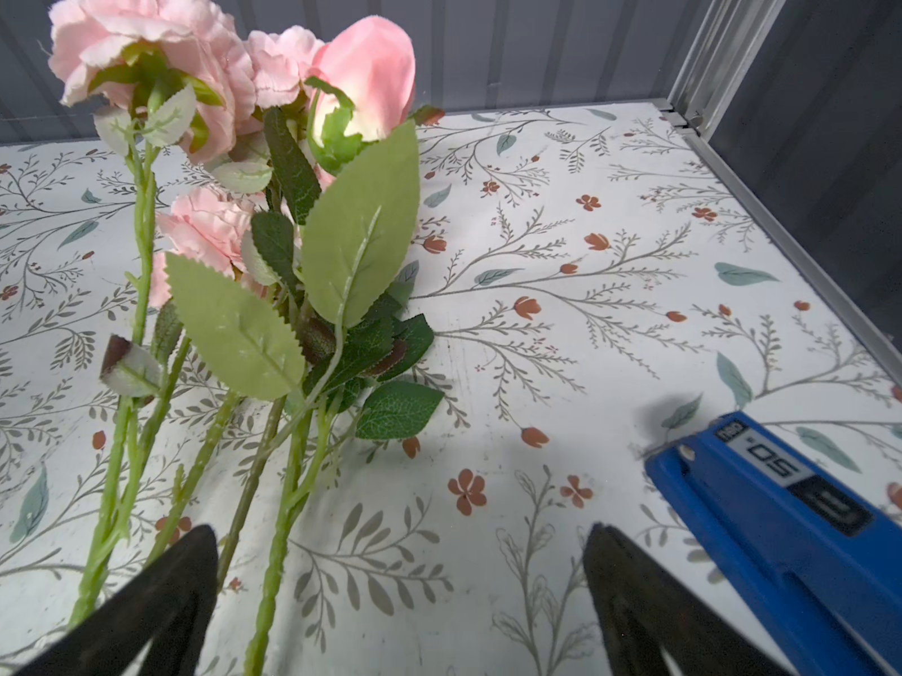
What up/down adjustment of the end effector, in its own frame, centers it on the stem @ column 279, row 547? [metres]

down 0.047 metres

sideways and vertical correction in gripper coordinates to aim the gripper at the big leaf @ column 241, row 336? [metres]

left 0.057 metres, up 0.029 metres

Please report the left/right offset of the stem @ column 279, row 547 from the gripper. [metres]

left 0.050 metres

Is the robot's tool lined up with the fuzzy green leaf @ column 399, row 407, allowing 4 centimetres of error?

yes

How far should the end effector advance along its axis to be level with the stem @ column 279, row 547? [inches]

around 1.3 inches

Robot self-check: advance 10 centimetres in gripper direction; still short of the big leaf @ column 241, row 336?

no

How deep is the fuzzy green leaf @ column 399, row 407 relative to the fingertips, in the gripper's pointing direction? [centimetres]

around 7.4 centimetres

